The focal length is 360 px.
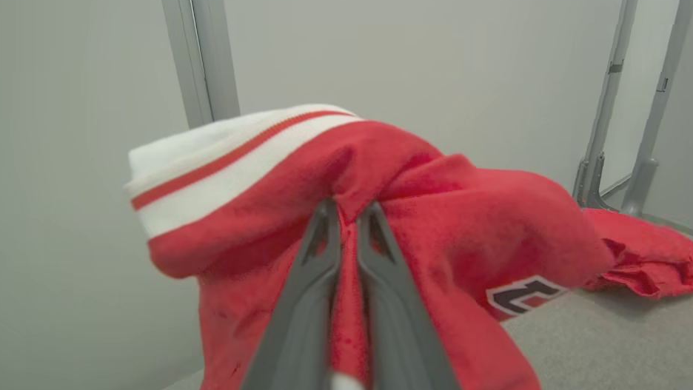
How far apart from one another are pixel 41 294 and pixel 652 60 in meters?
1.297

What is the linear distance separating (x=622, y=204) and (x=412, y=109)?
801 millimetres

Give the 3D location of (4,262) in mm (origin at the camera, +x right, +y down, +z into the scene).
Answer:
(-380, 75, 398)

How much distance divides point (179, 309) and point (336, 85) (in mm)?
405

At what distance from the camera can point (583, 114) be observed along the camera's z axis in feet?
3.201

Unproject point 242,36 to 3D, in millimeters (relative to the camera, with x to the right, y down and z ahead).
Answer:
(-131, -200, 452)

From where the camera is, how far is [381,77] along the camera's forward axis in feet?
1.918

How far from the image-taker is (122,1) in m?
0.375

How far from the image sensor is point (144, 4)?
386 mm

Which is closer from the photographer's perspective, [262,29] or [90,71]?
[90,71]

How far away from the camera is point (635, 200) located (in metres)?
0.975

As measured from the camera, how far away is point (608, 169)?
1047mm

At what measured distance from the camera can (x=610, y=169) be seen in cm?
104.3

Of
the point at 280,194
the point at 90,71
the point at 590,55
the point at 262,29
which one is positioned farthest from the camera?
the point at 590,55

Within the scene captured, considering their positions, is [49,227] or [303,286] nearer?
[303,286]

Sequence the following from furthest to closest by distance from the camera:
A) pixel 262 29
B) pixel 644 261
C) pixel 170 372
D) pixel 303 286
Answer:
pixel 170 372, pixel 262 29, pixel 644 261, pixel 303 286

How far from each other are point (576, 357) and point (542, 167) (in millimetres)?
783

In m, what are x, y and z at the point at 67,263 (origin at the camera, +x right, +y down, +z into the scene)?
(-0.333, 0.082, 0.434)

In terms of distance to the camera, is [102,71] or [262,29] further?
[262,29]

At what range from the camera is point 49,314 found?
17.38 inches

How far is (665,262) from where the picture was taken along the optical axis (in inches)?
12.96

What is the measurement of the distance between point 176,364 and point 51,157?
34.9 cm

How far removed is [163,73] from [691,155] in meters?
1.146
